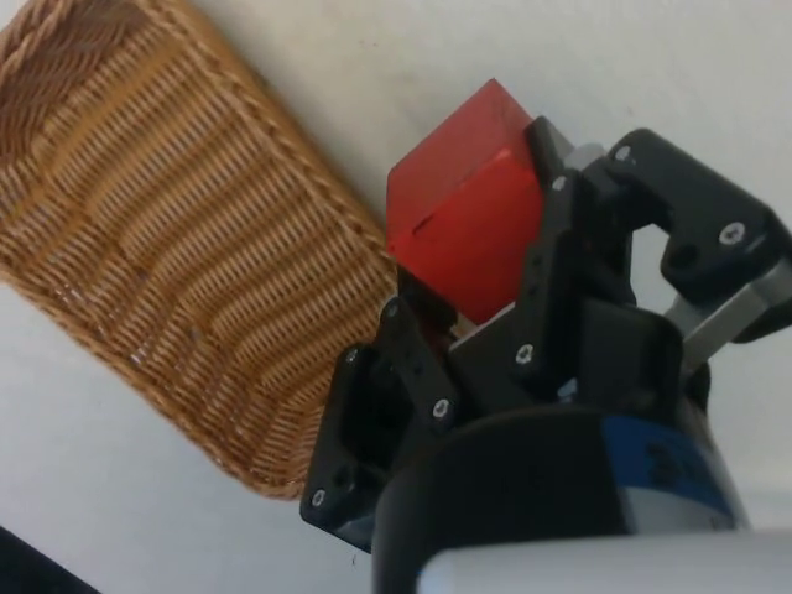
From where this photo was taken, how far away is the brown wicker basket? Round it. Around 0.42 meters.
